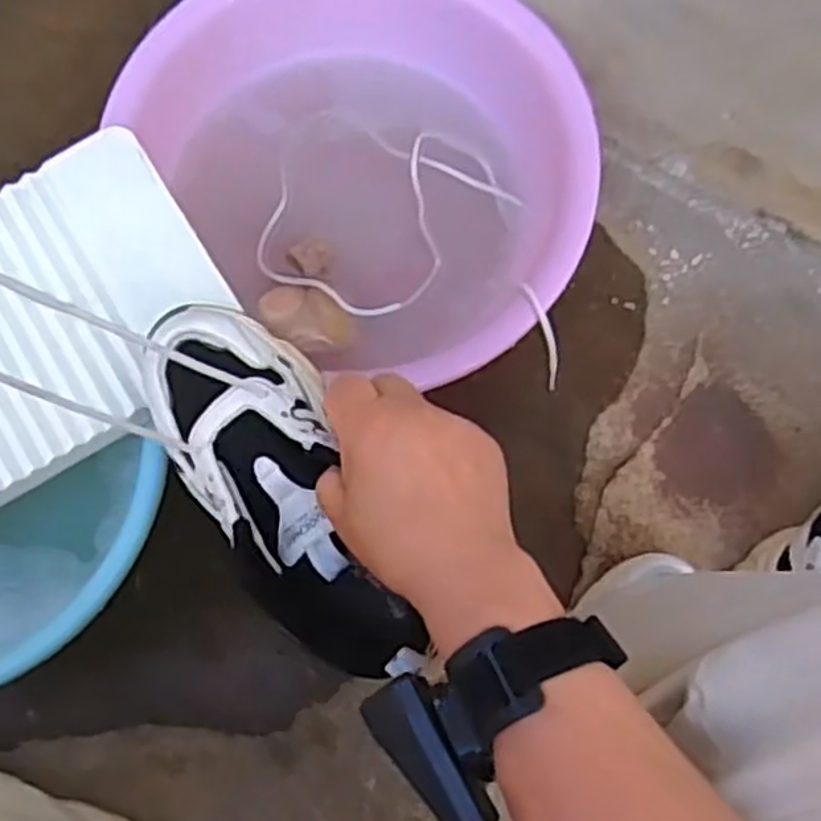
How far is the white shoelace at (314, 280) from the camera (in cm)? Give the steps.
Opposite edges: (256, 246), (559, 354)
Actual span: about 23.6 cm
Span in the image = sqrt((559 - 256)^2 + (354 - 246)^2) = 322 px
Focal length: about 890 px
Distance = focal length * actual span / span in the image = 890 * 23.6 / 322 = 65.2 cm
